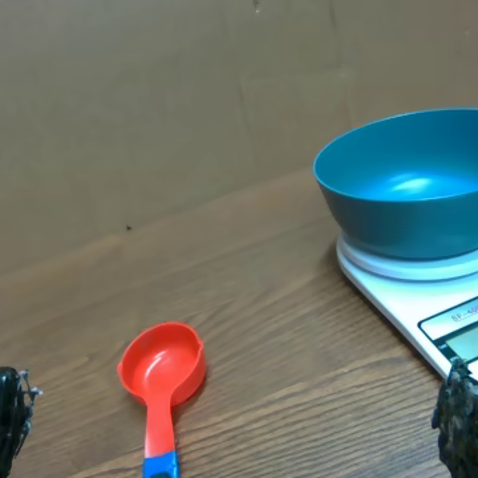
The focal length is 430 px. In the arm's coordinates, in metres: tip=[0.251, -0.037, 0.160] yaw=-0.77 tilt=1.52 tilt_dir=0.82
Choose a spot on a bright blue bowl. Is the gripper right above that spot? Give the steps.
Bright blue bowl: at (432, 179)
Where the gripper would land: below the image
Error right in the image ≈ 0.158 m
Error up in the image ≈ 0.315 m
Image right, in the arm's axes = (cos(yaw), sin(yaw)) = (cos(-0.77), sin(-0.77)) = (0.718, -0.696)
Image up, in the arm's axes = (-sin(yaw), cos(yaw)) = (0.696, 0.718)
Move = error right × image right + error up × image up = 0.158 × (0.718, -0.696) + 0.315 × (0.696, 0.718) = (0.333, 0.116) m
Target = tip + move = (0.251, -0.037) + (0.333, 0.116) = (0.584, 0.079) m
Length of the move = √(0.333² + 0.116²) = 0.353 m
Lined up (within 0.02 m)? 0.353 ≥ 0.02, so no
